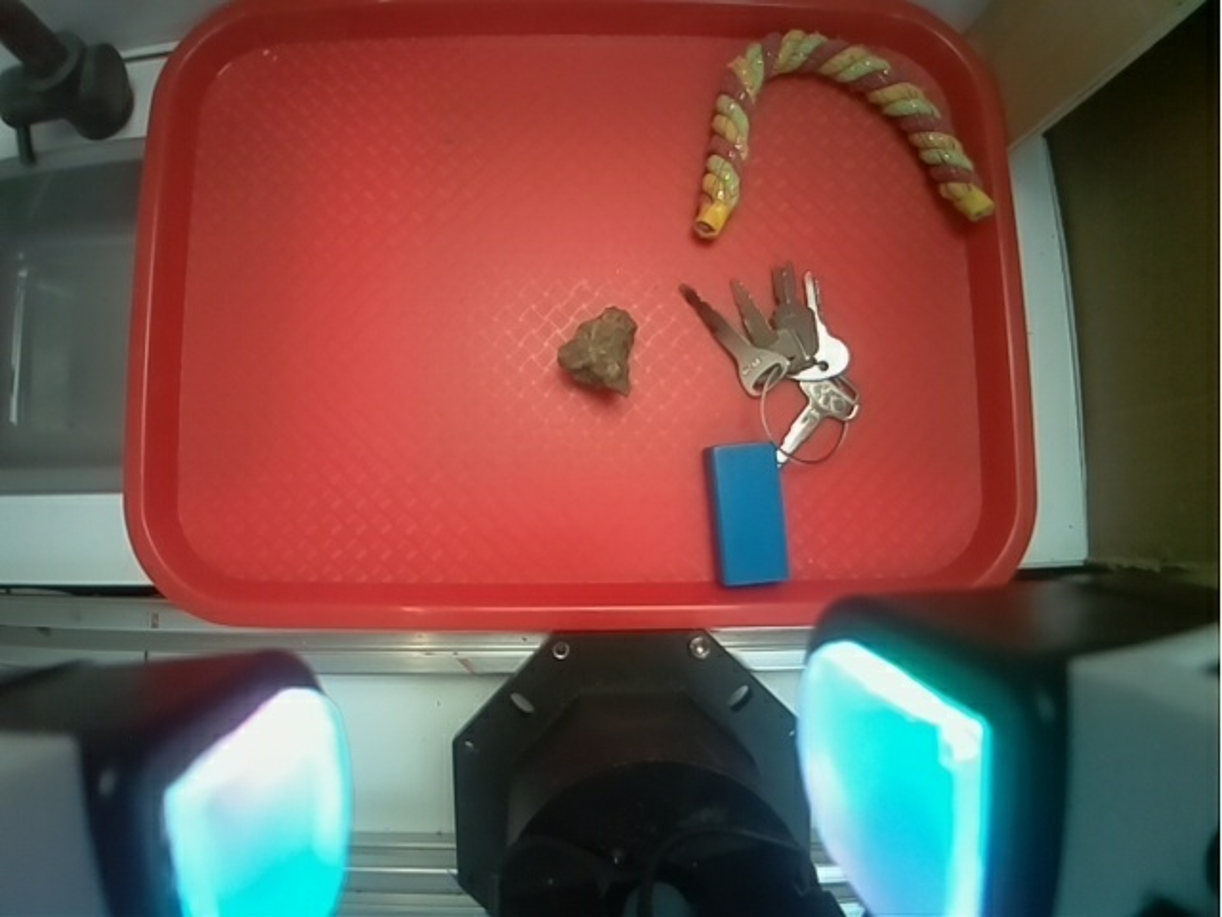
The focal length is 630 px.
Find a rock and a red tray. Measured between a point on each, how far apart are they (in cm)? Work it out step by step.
Rock: at (600, 350), depth ~ 25.9 cm
Red tray: at (382, 574), depth ~ 28.2 cm
Gap across the image ~ 13.7 cm
Depth gap = 28.2 - 25.9 = 2.3 cm
Distance = sqrt(gap across the image**2 + depth gap**2) = sqrt(13.7**2 + 2.3**2) = 13.9 cm
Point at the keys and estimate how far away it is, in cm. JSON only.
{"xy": [779, 344], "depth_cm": 28.2}
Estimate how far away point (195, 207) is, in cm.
29.0
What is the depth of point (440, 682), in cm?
28.1
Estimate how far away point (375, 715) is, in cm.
28.0
